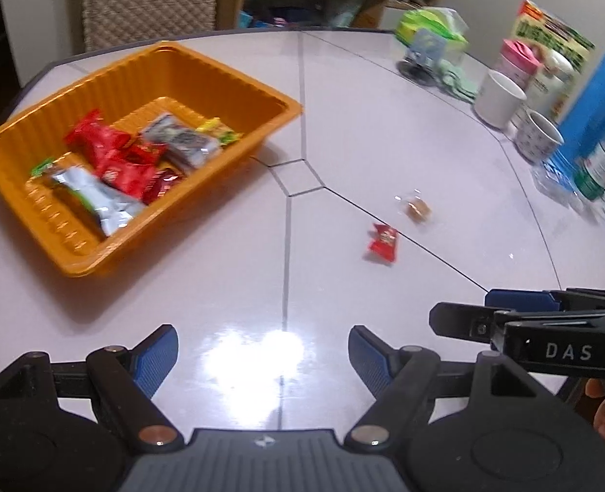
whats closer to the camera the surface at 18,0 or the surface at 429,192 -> the surface at 429,192
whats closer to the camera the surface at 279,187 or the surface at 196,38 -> the surface at 279,187
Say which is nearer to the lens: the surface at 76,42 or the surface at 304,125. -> the surface at 304,125
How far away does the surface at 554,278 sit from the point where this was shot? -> 41.3cm
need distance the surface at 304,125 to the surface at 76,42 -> 120.6cm
